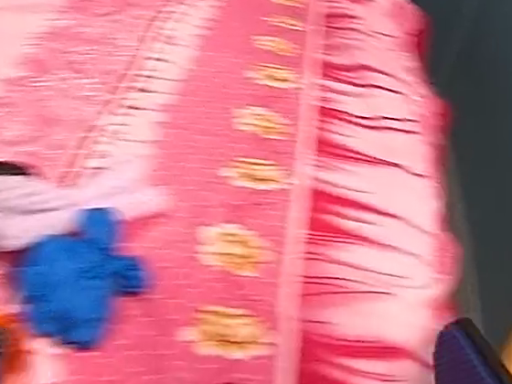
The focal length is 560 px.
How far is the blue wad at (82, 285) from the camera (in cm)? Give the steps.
True size ~ 6.7 cm
Edges: (52, 236), (109, 328)
Size in pixels = sqrt((109 - 52)**2 + (328 - 236)**2) = 108 px
Distance = focal length * true size / size in pixels = 560 * 6.7 / 108 = 34.7 cm
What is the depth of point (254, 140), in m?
0.52
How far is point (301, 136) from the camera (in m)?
0.54
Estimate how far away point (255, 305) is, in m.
0.38
